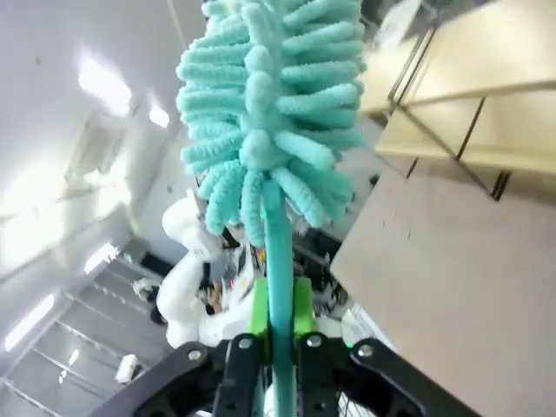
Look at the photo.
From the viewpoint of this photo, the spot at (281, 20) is ten centimetres away.
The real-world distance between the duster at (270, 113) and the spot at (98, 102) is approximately two hundred ninety-three centimetres.
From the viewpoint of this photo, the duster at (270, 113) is ten centimetres away.
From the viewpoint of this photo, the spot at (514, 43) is twenty-six centimetres away.
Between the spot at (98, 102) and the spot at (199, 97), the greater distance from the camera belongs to the spot at (98, 102).
